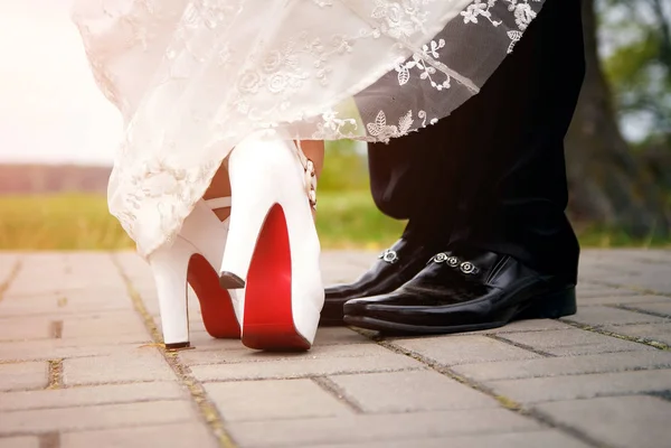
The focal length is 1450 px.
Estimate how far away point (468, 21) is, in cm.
165.2
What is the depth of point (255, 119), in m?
1.560
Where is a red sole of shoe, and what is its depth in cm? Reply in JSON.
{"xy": [271, 290], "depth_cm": 152.2}
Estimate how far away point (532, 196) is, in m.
1.747
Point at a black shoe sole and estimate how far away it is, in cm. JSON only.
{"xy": [528, 311], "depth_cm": 175.4}
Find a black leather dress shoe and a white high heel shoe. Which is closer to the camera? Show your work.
Black leather dress shoe: at (465, 297), depth ≈ 169.9 cm
White high heel shoe: at (274, 243), depth ≈ 154.2 cm
Comparison: 154.2 < 169.9
Closer to the camera: white high heel shoe
